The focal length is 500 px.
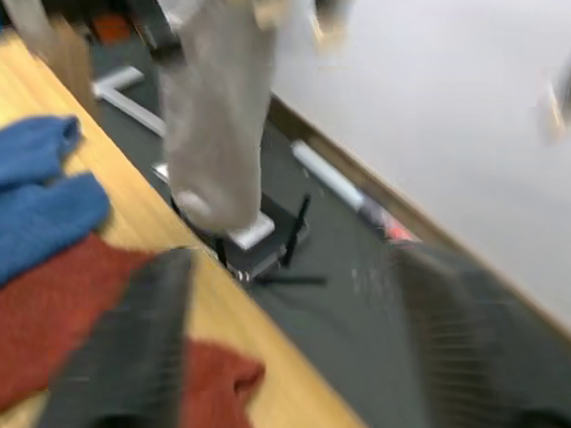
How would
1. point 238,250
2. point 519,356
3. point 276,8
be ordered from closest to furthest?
point 519,356 → point 276,8 → point 238,250

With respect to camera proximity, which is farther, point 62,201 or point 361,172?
point 361,172

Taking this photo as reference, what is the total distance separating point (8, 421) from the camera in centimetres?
25.5

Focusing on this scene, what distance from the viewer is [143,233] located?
1.161ft

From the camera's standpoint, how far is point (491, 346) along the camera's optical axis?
0.07 m

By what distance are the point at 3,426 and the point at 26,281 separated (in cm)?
8.9

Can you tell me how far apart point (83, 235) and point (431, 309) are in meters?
0.30

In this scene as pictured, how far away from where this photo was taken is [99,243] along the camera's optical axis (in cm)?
33.4

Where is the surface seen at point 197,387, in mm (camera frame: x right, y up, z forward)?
(-48, -95, 271)

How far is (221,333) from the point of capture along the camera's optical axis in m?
0.31

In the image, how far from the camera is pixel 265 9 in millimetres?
233

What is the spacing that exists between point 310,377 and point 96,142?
269 mm

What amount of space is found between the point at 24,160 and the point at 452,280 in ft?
1.26

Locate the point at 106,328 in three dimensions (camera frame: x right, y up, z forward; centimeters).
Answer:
(-2.6, -1.7, 7.1)

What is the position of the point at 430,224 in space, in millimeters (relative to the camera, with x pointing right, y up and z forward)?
(340, -24, 1188)

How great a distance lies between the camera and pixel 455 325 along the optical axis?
0.08m

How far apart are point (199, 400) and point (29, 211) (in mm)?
192

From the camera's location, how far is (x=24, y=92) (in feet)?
1.53

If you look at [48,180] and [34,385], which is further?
[48,180]

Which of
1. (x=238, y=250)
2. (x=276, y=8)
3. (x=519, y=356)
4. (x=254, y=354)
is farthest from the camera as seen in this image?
(x=238, y=250)

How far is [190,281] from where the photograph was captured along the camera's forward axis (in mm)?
89

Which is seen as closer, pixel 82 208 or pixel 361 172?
pixel 82 208
